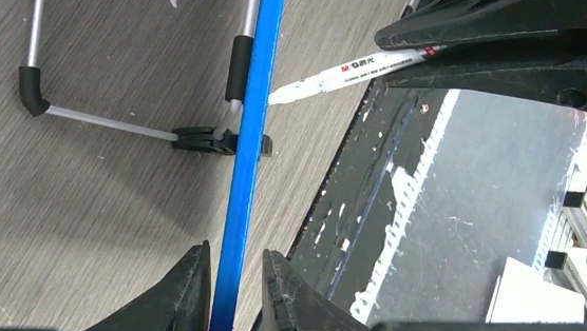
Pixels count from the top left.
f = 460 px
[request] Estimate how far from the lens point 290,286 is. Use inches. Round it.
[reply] Estimated at 4 inches.
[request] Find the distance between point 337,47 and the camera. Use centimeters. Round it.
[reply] The camera is 42 centimeters from point 337,47.
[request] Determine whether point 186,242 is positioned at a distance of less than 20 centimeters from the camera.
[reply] Nope.
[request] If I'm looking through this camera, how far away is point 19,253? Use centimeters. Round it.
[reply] Somewhere near 24 centimeters.
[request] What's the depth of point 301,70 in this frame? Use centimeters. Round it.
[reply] Close to 39 centimeters.
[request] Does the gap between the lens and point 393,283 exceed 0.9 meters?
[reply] Nope.
